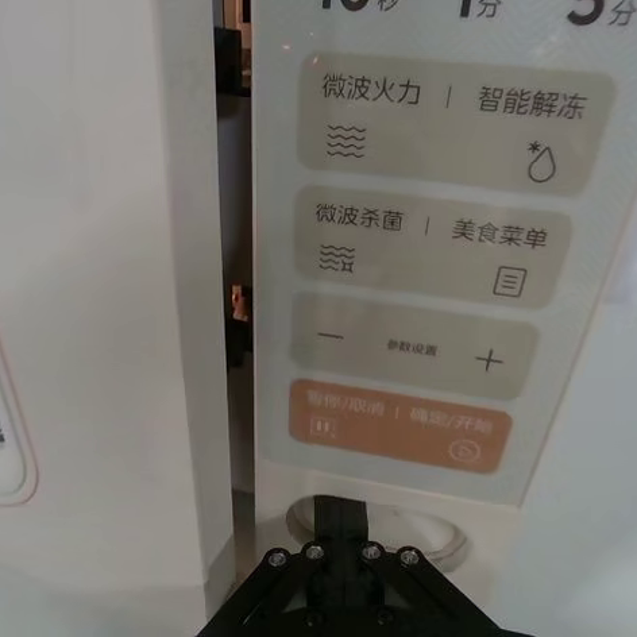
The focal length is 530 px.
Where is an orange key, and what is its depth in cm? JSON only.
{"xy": [394, 425], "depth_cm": 14.3}
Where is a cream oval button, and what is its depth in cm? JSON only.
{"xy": [441, 541], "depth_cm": 16.4}
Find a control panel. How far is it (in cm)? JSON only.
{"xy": [423, 232], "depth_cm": 11.4}
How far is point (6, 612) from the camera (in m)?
0.180
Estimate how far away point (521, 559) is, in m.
0.211
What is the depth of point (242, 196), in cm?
12.1
